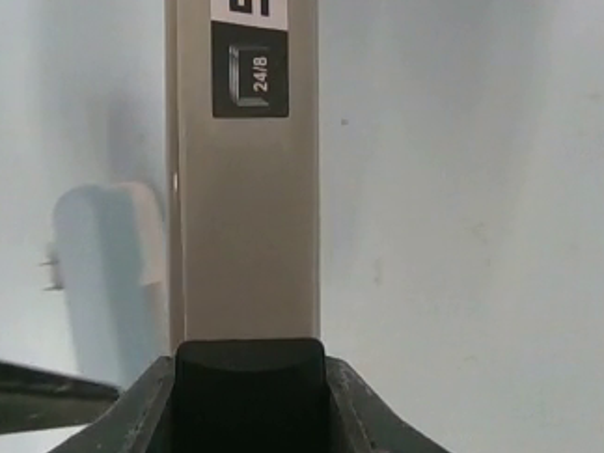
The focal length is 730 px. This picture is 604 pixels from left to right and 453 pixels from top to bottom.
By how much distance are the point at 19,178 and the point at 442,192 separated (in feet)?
0.694

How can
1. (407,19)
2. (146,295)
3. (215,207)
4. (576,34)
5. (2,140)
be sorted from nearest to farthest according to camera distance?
1. (215,207)
2. (576,34)
3. (407,19)
4. (146,295)
5. (2,140)

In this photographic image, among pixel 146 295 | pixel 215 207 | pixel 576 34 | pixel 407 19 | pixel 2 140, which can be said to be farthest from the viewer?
pixel 2 140

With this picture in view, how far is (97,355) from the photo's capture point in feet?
0.989

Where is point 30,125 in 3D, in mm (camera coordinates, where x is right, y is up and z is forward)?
(-129, 48, 344)

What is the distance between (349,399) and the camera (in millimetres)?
115

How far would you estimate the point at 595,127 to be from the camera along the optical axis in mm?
226

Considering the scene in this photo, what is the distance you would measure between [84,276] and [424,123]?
0.154 m

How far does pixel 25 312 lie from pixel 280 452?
0.282 metres

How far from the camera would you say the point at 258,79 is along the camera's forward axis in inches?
4.86

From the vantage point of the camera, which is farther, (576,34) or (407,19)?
(407,19)

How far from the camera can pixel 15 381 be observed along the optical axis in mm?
160

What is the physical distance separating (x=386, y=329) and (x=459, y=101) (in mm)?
84

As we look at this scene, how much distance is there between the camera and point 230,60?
0.404ft

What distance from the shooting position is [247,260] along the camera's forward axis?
0.123 meters

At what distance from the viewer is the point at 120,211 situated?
1.010ft

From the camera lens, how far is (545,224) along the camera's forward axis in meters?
0.236

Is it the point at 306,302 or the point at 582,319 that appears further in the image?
the point at 582,319

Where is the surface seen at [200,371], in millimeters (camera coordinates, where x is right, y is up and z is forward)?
(-17, -24, 117)

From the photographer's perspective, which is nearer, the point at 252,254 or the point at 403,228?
the point at 252,254

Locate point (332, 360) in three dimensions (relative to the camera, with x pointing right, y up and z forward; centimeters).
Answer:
(0.6, -2.6, 13.9)

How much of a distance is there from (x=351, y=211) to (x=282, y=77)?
14.7 cm
